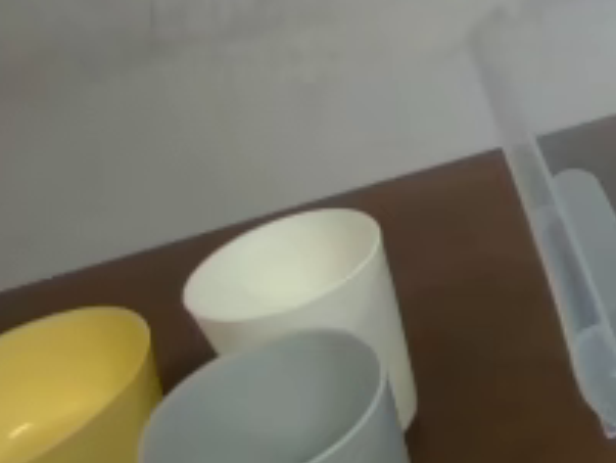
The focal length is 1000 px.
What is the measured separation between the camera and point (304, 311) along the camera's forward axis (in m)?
0.357

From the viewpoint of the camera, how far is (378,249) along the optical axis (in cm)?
36.9

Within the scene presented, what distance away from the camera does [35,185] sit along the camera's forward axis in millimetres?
664

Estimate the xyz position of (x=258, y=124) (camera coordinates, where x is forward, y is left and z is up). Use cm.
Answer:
(63.1, 2.6, 6.5)

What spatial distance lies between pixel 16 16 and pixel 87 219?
0.128 meters

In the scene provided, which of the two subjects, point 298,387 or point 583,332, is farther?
point 298,387

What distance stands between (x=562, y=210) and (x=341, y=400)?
0.126 meters

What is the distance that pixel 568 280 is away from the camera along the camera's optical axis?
0.202 meters

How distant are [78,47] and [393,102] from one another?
0.183 m

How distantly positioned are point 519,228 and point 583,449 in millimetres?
182

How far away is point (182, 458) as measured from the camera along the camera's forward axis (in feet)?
1.055

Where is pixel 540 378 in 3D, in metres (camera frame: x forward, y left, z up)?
(0.404, -0.096, -0.061)

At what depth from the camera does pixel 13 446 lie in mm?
500

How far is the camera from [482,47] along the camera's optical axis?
0.368 m

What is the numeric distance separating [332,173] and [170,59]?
0.116 metres

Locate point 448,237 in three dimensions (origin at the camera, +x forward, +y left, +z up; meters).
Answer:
(0.542, -0.077, -0.003)

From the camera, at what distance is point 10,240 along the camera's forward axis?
682 mm

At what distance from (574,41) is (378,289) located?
0.125m

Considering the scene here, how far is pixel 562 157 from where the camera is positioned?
0.404 metres
